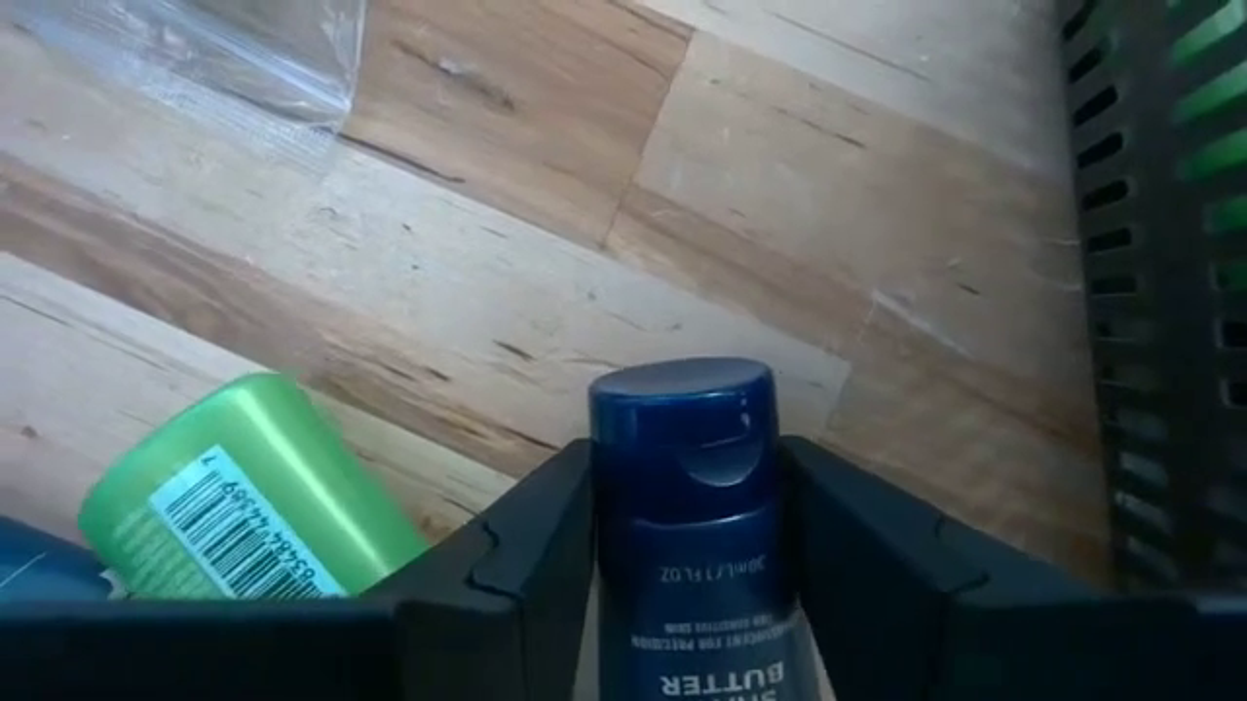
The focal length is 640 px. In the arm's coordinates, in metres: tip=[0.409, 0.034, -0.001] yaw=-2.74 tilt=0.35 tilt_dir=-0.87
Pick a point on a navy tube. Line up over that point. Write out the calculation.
Navy tube: at (686, 511)
Spot straight below the gripper: (697, 458)
Gap right in the picture ≈ -0.001 m
Gap up in the picture ≈ -0.003 m
Picture right, in the arm's axes = (cos(yaw), sin(yaw)) = (cos(-2.74), sin(-2.74)) = (-0.920, -0.391)
Picture up, in the arm's axes = (-sin(yaw), cos(yaw)) = (0.391, -0.920)
Move = gap right · picture right + gap up · picture up = -0.001 · (-0.920, -0.391) + (-0.003) · (0.391, -0.920) = (0.000, 0.003) m
Goal = tip + move = (0.409, 0.034) + (0.000, 0.003) = (0.409, 0.037) m
Distance to move = √(0.000² + 0.003²) = 0.003 m
Lined up to begin with (within 0.02 m)? 0.003 < 0.02, so yes
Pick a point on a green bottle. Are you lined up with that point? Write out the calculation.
Green bottle: at (246, 495)
Spot straight below the gripper: (697, 458)
Gap right in the picture ≈ -0.067 m
Gap up in the picture ≈ -0.003 m
Picture right, in the arm's axes = (cos(yaw), sin(yaw)) = (cos(-2.74), sin(-2.74)) = (-0.920, -0.391)
Picture up, in the arm's axes = (-sin(yaw), cos(yaw)) = (0.391, -0.920)
Move = gap right · picture right + gap up · picture up = -0.067 · (-0.920, -0.391) + (-0.003) · (0.391, -0.920) = (0.060, 0.029) m
Goal = tip + move = (0.409, 0.034) + (0.060, 0.029) = (0.469, 0.063) m
Distance to move = √(0.060² + 0.029²) = 0.067 m
Lined up (within 0.02 m)? 0.067 ≥ 0.02, so no
